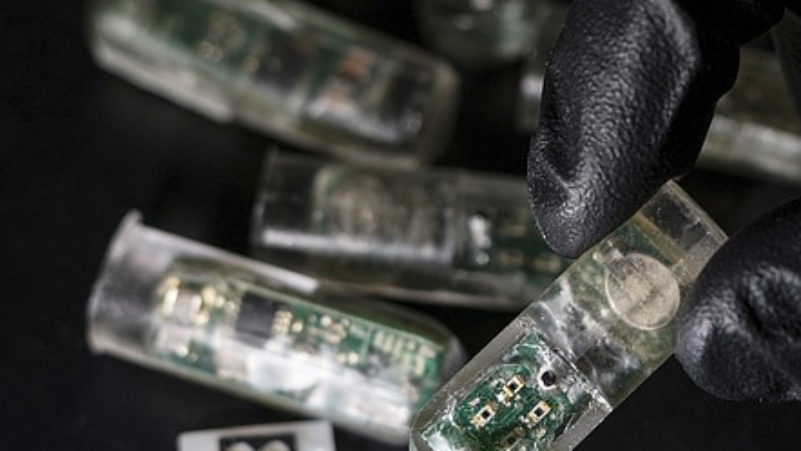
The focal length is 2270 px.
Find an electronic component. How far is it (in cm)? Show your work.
Location: (265, 332)
Edges: (98, 281), (435, 386)
Size in the image = √((435 - 98)² + (386 - 281)²) = 353 px
Actual size ≈ 3.6 cm
Distance = focal length × actual size / size in the image = 2270 × 3.6 / 353 = 23.2 cm
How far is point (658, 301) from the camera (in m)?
0.208
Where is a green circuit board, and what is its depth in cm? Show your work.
Location: (287, 339)
Edges: (156, 314), (443, 368)
Size in the image = √((443 - 156)² + (368 - 314)²) = 292 px
Actual size ≈ 2.9 cm
Distance = focal length × actual size / size in the image = 2270 × 2.9 / 292 = 22.5 cm
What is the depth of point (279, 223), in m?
0.237
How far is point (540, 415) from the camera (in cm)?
20.9
